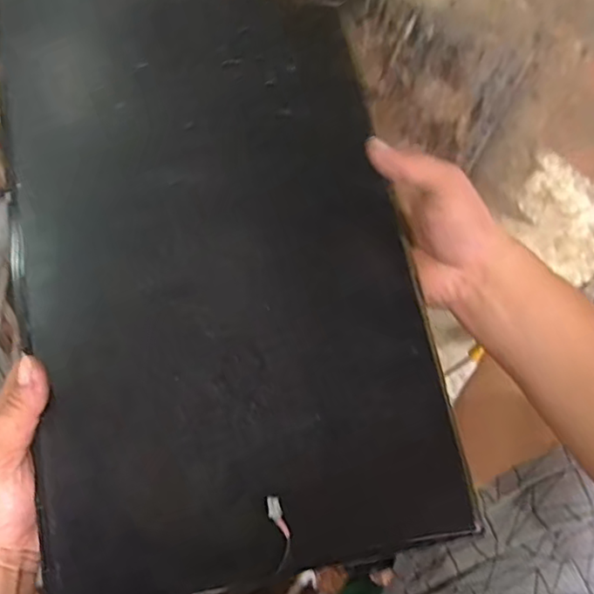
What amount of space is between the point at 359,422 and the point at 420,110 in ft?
1.711

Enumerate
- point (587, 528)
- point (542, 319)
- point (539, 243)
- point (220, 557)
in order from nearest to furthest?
point (220, 557)
point (542, 319)
point (587, 528)
point (539, 243)

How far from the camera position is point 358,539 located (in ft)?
1.155

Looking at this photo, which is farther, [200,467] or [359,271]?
[359,271]

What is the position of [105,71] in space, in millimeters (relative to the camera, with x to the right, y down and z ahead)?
(-135, -153, 421)

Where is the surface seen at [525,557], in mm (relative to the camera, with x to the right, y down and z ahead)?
(176, 207, 475)

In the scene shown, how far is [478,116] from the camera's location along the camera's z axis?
773mm

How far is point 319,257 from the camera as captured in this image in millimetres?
427

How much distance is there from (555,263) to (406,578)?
17.39 inches

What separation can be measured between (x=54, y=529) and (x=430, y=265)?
11.88 inches

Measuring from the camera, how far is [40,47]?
41.1 centimetres

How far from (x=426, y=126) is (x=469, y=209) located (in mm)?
411

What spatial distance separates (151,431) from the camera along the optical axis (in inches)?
13.19

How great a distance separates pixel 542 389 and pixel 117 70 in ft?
1.172

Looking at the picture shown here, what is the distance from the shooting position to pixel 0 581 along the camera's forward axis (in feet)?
0.977

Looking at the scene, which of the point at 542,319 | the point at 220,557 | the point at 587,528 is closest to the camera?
the point at 220,557

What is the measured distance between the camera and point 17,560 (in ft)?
1.016

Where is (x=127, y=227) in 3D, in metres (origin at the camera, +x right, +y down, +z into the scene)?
(-0.110, -0.043, 0.380)

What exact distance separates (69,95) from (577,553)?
501mm

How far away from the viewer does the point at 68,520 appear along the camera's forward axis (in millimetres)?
299

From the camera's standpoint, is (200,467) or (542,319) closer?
(200,467)

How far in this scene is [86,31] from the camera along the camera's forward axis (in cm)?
42.7

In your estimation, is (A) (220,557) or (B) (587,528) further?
(B) (587,528)
